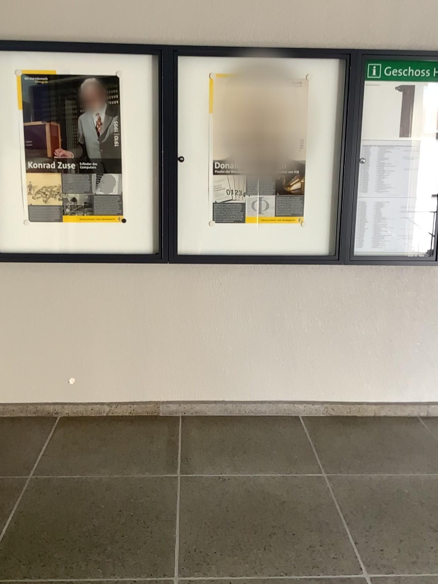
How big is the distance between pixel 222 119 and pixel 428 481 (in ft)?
6.66

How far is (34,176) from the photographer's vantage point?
125 inches

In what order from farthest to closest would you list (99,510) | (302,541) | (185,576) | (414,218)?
(414,218) → (99,510) → (302,541) → (185,576)

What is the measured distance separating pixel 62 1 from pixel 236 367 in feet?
7.01

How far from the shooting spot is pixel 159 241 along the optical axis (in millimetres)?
3297

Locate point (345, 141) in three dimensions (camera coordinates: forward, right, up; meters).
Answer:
(3.22, 0.67, 0.80)

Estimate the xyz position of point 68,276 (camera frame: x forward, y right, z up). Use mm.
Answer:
(3314, -819, 87)

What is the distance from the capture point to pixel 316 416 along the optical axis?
3.50m

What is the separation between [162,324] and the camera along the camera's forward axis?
3.40 m

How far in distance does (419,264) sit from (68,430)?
2.11 meters

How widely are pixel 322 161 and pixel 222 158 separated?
54 cm

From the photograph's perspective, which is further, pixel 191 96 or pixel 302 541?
pixel 191 96

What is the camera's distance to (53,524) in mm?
2467

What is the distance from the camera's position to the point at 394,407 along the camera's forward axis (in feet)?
11.7

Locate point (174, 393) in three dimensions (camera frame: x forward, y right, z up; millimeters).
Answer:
(3497, -255, -573)

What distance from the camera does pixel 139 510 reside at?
2.57 m

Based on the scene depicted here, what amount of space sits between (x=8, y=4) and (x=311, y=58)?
156cm

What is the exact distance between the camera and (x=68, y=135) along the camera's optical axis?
315cm

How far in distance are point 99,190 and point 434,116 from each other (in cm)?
182

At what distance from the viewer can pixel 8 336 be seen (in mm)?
3368

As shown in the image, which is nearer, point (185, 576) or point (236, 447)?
point (185, 576)

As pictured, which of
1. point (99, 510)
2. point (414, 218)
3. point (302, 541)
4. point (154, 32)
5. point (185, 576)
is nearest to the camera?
point (185, 576)

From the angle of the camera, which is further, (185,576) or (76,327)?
(76,327)
